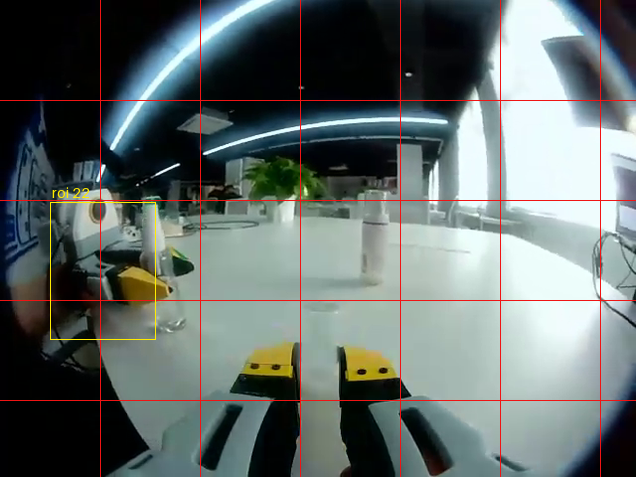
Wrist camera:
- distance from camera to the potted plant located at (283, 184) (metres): 0.896
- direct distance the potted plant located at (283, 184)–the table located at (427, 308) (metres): 0.830
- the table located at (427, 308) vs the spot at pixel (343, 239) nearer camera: table located at (427, 308)
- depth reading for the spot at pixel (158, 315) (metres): 0.137
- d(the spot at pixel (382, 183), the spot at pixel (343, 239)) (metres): 5.175
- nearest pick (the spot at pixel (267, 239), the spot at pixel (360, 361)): spot at pixel (360, 361)
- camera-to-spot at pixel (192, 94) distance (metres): 2.191
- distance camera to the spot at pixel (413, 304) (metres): 0.214
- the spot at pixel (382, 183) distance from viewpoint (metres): 5.291
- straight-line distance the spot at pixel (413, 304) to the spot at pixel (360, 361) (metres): 0.154
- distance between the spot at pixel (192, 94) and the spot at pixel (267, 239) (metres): 3.532
